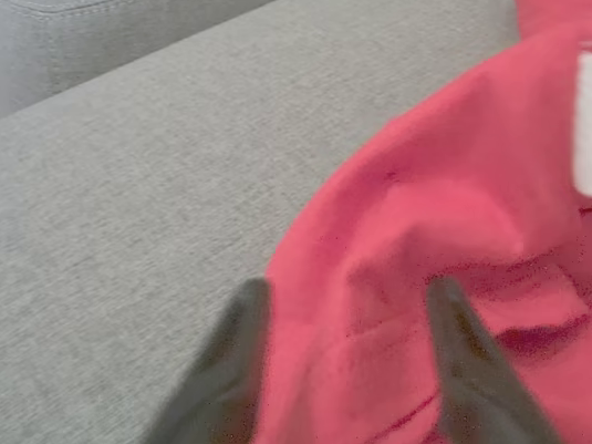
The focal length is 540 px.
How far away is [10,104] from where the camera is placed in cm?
44.6

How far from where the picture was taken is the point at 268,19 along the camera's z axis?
0.975 feet

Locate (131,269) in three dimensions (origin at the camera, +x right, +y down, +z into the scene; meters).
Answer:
(-0.055, 0.016, 0.188)

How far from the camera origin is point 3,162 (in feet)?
0.790

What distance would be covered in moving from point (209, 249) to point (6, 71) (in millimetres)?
331

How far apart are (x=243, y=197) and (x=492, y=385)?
13.8cm

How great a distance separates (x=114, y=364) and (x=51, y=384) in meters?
0.019

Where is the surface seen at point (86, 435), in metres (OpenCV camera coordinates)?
(-0.058, 0.060, 0.153)

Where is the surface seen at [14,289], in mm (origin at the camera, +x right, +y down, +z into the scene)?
(-94, 23, 189)

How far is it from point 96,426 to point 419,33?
0.218m

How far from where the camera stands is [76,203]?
214mm

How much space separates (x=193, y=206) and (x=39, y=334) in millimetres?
66

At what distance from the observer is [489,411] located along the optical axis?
0.075 meters

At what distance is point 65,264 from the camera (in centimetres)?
19.3

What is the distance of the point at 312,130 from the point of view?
22.4 cm

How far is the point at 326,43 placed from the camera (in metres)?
0.269

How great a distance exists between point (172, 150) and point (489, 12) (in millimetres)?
171

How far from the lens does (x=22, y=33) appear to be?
40.8cm
